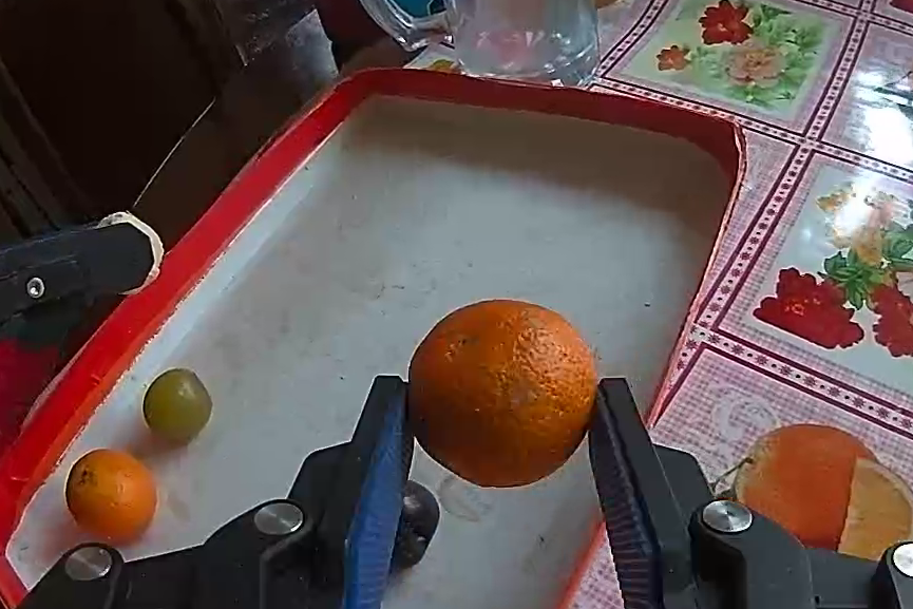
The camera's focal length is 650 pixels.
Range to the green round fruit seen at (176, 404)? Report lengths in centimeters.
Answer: 21.1
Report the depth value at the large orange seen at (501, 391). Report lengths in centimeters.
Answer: 10.4
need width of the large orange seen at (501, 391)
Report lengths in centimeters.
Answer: 3.2
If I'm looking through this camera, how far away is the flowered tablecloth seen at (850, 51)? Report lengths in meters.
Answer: 0.315
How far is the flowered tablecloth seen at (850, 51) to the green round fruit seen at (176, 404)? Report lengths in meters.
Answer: 0.369
